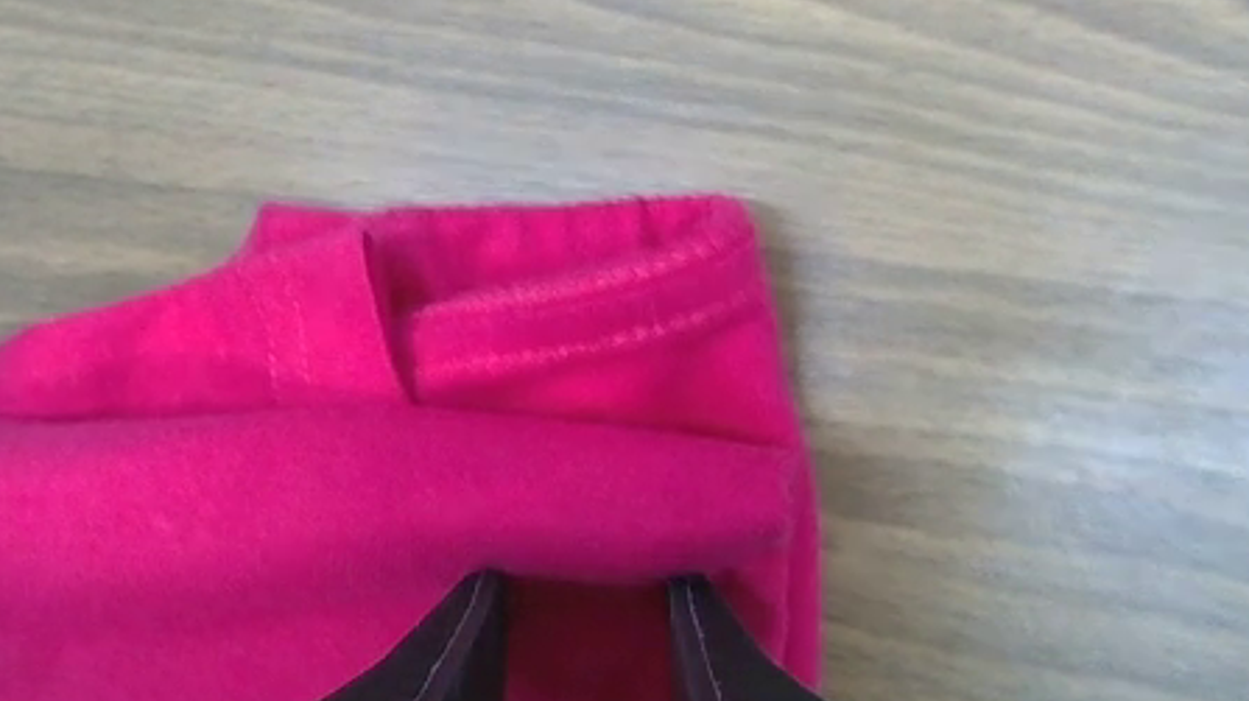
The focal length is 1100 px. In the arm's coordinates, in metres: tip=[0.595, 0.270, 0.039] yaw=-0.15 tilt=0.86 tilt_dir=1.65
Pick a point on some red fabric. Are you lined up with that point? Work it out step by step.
Red fabric: pixel (46, 573)
Going straight down, the gripper lands at: (590, 593)
Offset right in the image ≈ -0.081 m
Offset up in the image ≈ 0.002 m
Image right, in the arm's axes = (cos(yaw), sin(yaw)) = (cos(-0.15), sin(-0.15)) = (0.989, -0.149)
Image up, in the arm's axes = (-sin(yaw), cos(yaw)) = (0.149, 0.989)
Move = offset right × image right + offset up × image up = -0.081 × (0.989, -0.149) + 0.002 × (0.149, 0.989) = (-0.080, 0.014) m
New position = tip + move = (0.595, 0.270) + (-0.080, 0.014) = (0.515, 0.284) m
Distance to move = √((-0.080)² + 0.014²) = 0.081 m
Lined up (within 0.02 m)? 0.081 ≥ 0.02, so no
